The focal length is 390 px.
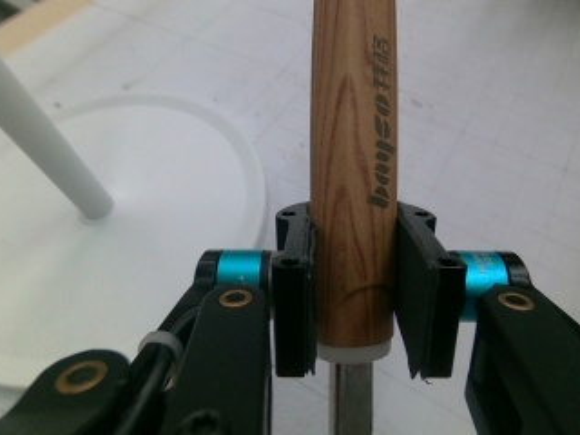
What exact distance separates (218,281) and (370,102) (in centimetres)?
5.3

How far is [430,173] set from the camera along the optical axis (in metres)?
0.261

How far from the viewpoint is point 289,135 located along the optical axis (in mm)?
288

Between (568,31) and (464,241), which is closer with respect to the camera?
(464,241)

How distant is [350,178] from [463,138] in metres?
0.221

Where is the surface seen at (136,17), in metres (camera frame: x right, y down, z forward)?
(-0.147, -0.193, 0.387)

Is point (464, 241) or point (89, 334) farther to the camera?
point (464, 241)

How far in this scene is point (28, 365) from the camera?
0.202 metres

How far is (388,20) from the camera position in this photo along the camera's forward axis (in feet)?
0.311

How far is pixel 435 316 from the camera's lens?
7.4 cm

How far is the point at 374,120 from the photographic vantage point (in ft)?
0.297

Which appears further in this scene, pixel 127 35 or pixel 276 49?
pixel 127 35

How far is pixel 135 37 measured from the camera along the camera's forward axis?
0.368 meters

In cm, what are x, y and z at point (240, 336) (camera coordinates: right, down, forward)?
(-0.8, 1.8, 6.1)

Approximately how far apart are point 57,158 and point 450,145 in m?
0.242

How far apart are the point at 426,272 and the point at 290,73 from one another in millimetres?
284

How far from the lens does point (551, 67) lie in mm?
310

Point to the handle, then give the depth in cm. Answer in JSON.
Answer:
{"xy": [352, 182], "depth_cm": 9.0}
